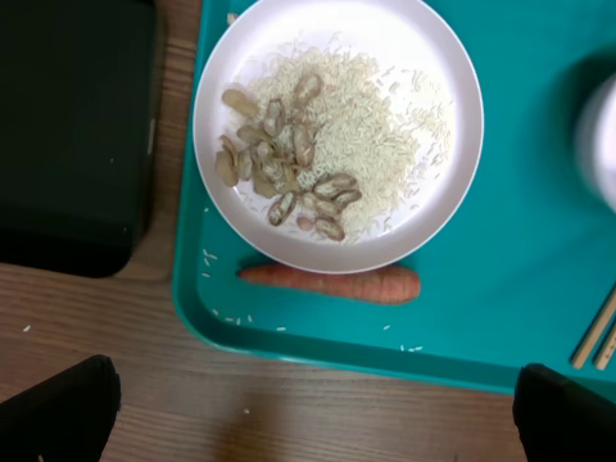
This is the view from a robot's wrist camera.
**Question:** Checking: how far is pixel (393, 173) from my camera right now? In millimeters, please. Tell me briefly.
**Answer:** The distance from the camera to pixel (393, 173) is 285mm.

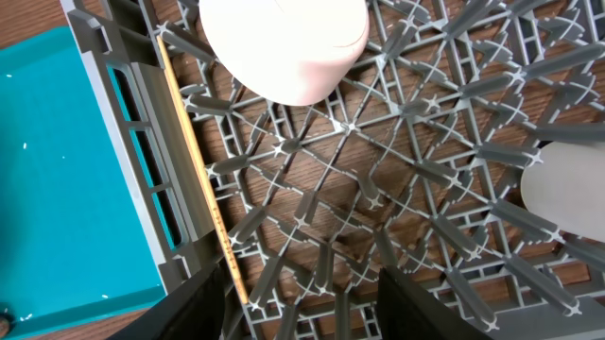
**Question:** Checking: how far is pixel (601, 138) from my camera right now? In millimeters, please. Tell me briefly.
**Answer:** The distance from the camera to pixel (601, 138) is 199mm.

